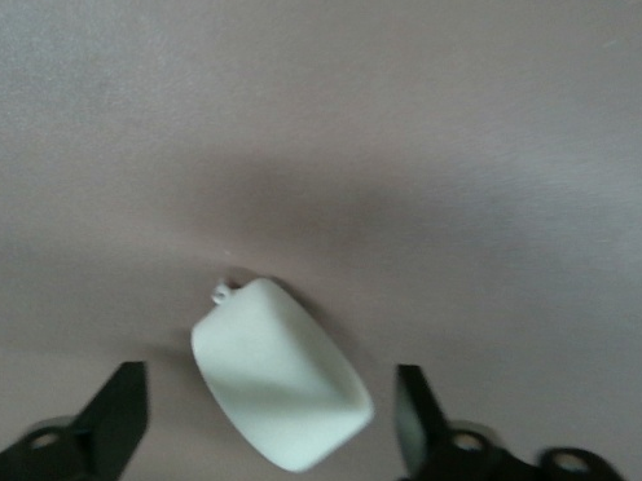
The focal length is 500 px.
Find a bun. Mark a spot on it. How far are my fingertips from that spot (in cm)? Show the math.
Where the fingertips would meet: pixel (270, 400), depth ≈ 16.4 cm
Bun: pixel (282, 375), depth ≈ 15.7 cm
Ahead = object depth − fingertip depth = 15.7 − 16.4 = -0.7 cm
Right of the fingertips ≈ 0.4 cm
Down from the fingertips ≈ -1.1 cm
Straight-line distance = √(ahead² + right² + down²) = √((-0.7)² + 0.4² + (-1.1)²) = 1.4 cm
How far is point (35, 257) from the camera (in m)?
0.174
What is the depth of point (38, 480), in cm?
9.2
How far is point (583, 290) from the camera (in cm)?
19.2
